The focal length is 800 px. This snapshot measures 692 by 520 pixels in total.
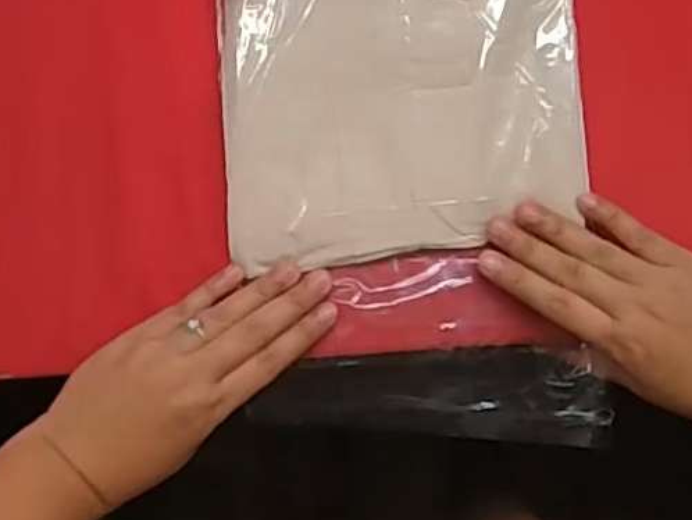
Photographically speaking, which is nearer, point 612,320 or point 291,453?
point 612,320

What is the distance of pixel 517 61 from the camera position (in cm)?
47.5

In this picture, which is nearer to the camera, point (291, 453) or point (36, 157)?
point (36, 157)

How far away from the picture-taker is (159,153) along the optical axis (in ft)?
1.591

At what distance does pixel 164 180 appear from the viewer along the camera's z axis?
1.587ft

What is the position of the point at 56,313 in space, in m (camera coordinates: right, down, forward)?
(-0.172, 0.031, 0.482)

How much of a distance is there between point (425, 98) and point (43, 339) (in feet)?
0.883

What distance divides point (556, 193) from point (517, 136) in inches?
1.65

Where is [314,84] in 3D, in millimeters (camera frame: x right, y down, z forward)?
(-18, -104, 467)

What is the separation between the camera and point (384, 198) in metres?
0.474

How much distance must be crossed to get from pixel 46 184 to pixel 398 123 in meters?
0.216

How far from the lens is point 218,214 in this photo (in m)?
0.479

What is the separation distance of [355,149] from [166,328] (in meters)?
0.151

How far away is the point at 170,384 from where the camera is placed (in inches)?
17.54

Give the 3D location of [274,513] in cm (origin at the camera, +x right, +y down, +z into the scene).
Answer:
(-11.1, 39.3, 127.9)

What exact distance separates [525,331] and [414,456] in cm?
82.4

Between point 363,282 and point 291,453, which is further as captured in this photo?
point 291,453

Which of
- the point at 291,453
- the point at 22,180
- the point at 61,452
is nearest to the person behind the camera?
the point at 61,452

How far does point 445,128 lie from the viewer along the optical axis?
471 mm

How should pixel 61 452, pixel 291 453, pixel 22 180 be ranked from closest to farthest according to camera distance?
pixel 61 452 → pixel 22 180 → pixel 291 453

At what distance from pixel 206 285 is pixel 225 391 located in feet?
0.208

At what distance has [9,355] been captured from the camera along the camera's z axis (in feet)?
1.585

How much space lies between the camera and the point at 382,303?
48.7 centimetres
